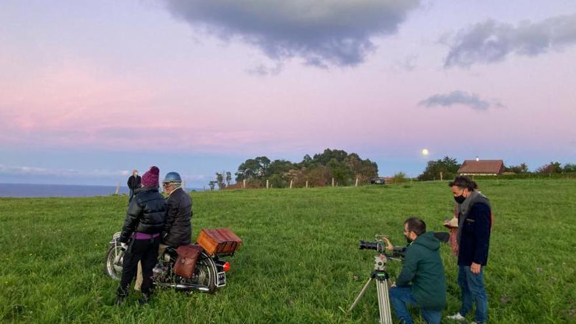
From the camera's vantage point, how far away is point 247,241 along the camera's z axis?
1090 centimetres

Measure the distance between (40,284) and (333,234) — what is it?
324 inches

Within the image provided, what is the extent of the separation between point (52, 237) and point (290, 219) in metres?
8.44

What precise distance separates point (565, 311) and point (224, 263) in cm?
532

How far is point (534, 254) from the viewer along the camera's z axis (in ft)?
31.8

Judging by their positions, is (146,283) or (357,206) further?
(357,206)

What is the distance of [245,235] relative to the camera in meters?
11.9

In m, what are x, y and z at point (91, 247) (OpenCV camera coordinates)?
(-5.27, 2.29, 9.80)

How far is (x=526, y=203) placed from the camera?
21.8m

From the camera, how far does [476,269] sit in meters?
5.02

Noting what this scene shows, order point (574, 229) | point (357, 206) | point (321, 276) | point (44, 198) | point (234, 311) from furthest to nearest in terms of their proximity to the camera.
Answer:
1. point (44, 198)
2. point (357, 206)
3. point (574, 229)
4. point (321, 276)
5. point (234, 311)

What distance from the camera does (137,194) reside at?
5.97 meters

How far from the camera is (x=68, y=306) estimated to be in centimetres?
564

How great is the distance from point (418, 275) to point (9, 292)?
257 inches

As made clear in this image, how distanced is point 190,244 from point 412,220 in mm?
3847

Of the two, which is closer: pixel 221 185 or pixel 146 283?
pixel 146 283

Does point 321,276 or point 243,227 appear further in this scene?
point 243,227

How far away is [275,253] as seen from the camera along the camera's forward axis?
30.4 feet

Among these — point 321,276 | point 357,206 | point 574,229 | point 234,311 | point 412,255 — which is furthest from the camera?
point 357,206

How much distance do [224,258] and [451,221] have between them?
209 inches

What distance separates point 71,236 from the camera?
11.2 m

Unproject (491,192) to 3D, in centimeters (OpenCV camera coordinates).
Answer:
(1678, 253, 3000)

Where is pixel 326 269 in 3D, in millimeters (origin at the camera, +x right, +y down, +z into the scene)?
(849, 2340, 7945)
